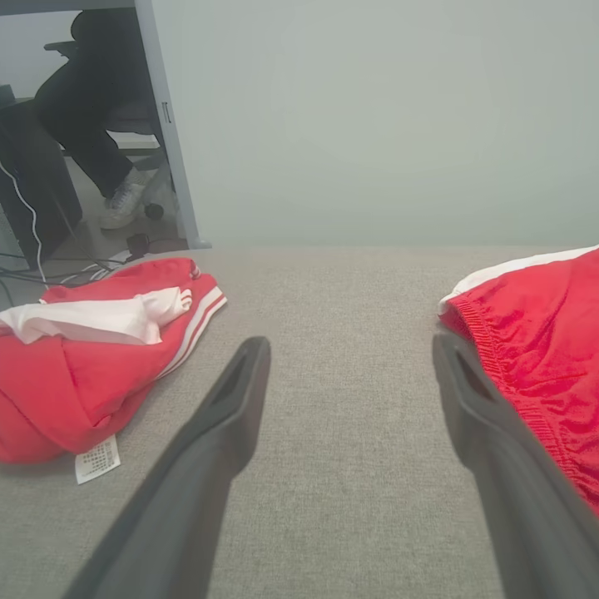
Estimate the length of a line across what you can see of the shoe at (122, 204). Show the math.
Physical span ≈ 28.2 cm
Endpoints: (111, 229), (138, 172)
Span in the image = √((138 - 111)² + (229 - 172)²) = 63 px
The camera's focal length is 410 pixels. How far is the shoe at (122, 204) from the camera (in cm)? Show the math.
Distance from the camera = focal length · physical span / span in the image = 410 · 28.2 / 63 = 183.5 cm
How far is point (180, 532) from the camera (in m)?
0.06
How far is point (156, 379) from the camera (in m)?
0.32
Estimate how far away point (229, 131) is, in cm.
75.2
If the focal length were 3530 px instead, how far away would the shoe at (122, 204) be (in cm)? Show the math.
Distance from the camera = focal length · physical span / span in the image = 3530 · 28.2 / 63 = 1580.1 cm
